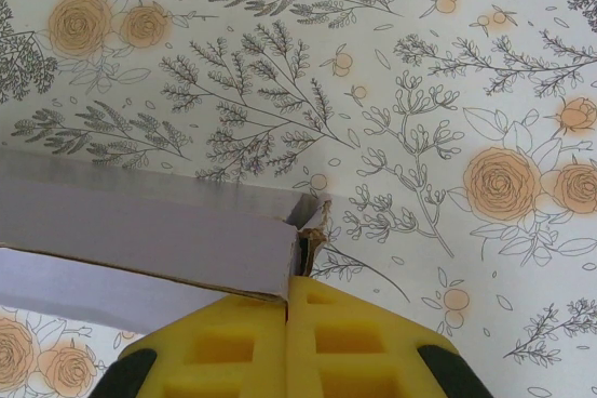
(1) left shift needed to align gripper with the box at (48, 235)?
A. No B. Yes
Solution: B
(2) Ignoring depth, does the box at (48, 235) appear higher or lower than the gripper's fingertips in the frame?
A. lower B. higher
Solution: B
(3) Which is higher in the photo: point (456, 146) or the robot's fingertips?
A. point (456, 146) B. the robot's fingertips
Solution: A
